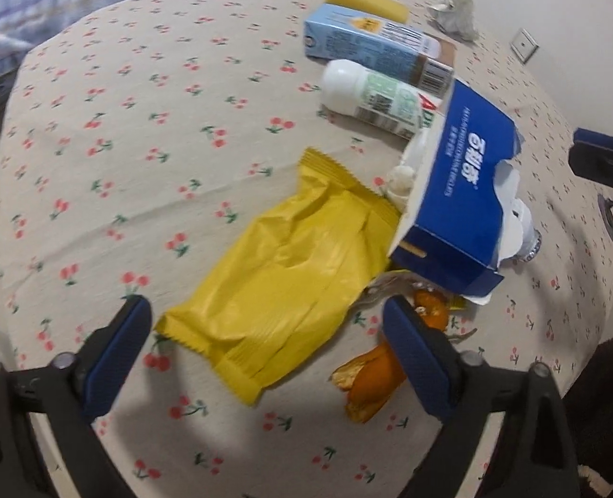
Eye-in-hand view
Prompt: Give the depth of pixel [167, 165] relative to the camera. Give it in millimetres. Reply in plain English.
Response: I'd say 148 mm.

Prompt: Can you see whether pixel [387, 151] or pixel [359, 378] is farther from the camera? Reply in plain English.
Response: Pixel [387, 151] is the farther one.

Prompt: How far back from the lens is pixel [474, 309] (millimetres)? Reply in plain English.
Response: Roughly 158 mm.

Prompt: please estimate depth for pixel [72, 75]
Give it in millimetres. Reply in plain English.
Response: Estimated at 157 mm.

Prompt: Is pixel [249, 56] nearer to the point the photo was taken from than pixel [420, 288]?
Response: No

